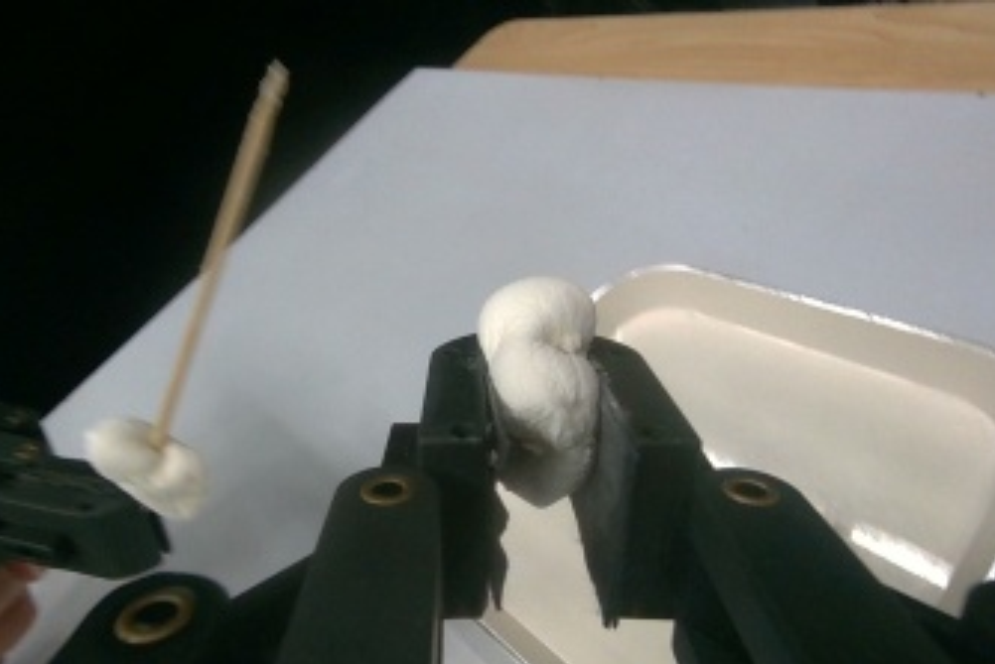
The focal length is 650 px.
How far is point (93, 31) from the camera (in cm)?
68.9
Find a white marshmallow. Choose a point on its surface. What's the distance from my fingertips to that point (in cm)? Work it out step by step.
Where the fingertips would meet: pixel (517, 394), depth ≈ 11.2 cm
White marshmallow: pixel (534, 329), depth ≈ 10.2 cm
Forward = object depth − fingertip depth = 10.2 − 11.2 = -1.0 cm
Right of the fingertips ≈ 0.2 cm
Down from the fingertips ≈ -1.1 cm
Total distance = √(forward² + right² + down²) = √((-1.0)² + 0.2² + (-1.1)²) = 1.5 cm
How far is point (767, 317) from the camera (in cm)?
23.1
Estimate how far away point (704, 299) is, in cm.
24.8
